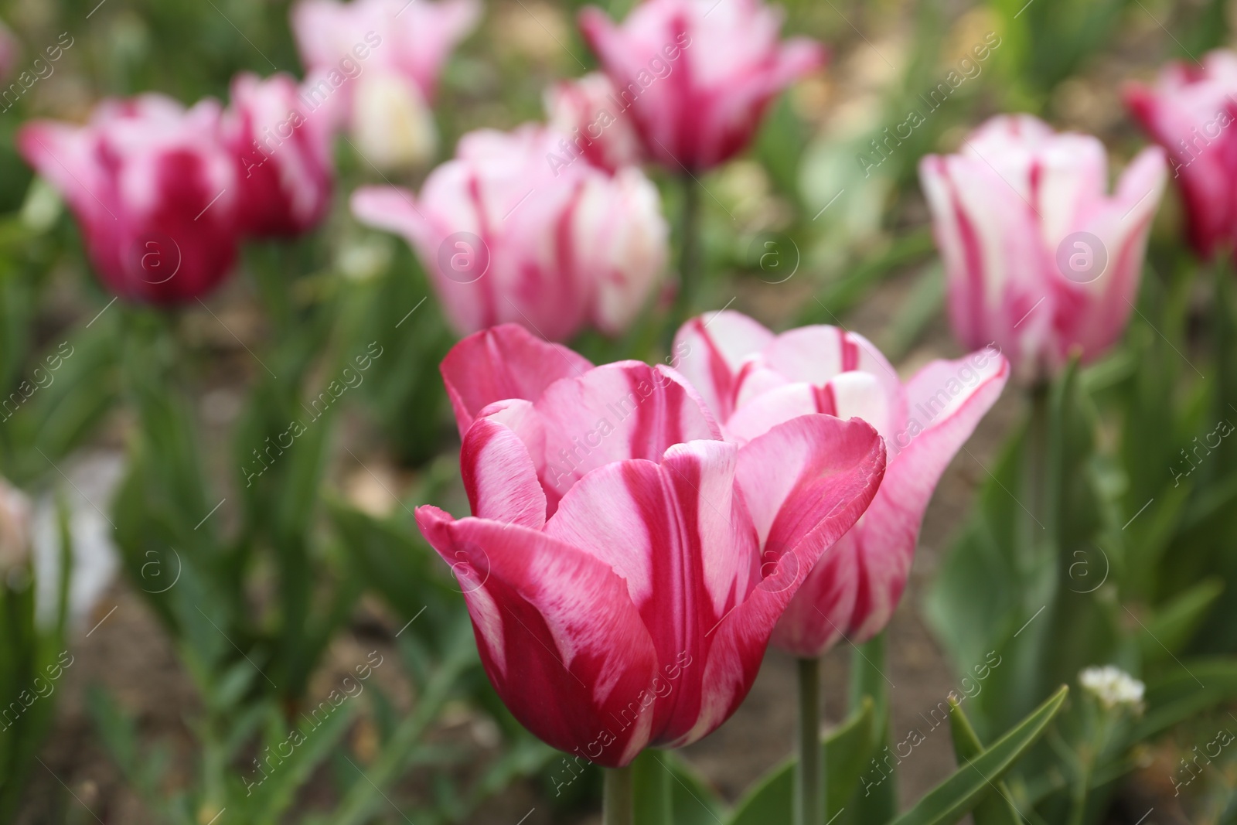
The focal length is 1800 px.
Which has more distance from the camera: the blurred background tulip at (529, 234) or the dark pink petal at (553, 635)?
the blurred background tulip
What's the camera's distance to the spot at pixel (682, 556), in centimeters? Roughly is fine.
25 cm
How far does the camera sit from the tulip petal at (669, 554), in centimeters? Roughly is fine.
25 cm
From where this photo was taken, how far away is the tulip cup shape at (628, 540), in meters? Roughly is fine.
0.25 m
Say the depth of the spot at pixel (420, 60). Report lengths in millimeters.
665 mm
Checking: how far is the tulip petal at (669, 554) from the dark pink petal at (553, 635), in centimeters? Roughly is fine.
2 cm
